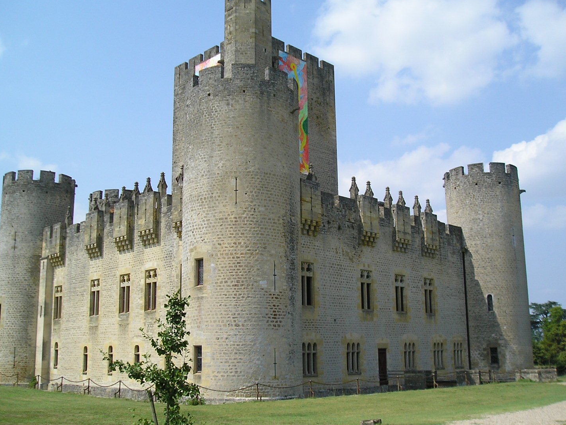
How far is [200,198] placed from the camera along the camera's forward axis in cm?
2229

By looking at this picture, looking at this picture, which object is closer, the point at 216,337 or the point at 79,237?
the point at 216,337

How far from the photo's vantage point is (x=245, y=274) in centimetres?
2120

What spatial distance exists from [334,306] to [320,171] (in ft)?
31.5

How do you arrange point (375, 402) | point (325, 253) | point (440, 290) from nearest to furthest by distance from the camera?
1. point (375, 402)
2. point (325, 253)
3. point (440, 290)

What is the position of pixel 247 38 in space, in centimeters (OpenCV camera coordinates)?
(-179, -880, 3052)

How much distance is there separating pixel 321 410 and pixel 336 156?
19.4 meters

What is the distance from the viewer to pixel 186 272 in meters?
22.3

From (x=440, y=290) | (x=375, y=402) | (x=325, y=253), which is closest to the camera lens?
(x=375, y=402)

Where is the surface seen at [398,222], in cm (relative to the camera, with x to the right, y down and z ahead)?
(583, 52, 3050)

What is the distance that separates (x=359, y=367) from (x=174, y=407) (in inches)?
742

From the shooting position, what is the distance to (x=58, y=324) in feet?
113

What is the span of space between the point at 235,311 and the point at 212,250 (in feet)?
7.71

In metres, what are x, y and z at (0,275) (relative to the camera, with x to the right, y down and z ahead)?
(-16.99, 3.76, 36.16)

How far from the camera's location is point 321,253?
1021 inches

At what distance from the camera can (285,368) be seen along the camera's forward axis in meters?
21.2

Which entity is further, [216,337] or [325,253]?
[325,253]

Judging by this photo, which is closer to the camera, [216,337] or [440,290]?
[216,337]

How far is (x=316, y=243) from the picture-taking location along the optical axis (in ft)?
84.5

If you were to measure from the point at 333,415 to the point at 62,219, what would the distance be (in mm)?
25933

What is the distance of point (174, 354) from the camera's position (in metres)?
22.9

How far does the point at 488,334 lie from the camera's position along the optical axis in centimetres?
3422

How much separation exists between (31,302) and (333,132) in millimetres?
20371
